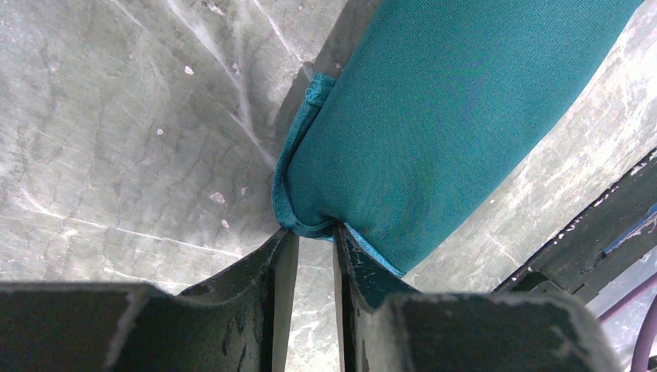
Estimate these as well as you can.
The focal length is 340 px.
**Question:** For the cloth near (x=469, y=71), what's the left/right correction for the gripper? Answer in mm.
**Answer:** Right: 54mm

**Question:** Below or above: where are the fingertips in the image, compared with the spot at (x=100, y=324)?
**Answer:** Above

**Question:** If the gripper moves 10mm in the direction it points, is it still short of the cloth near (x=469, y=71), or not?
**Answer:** Yep

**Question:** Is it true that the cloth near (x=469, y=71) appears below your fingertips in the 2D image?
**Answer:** Nope

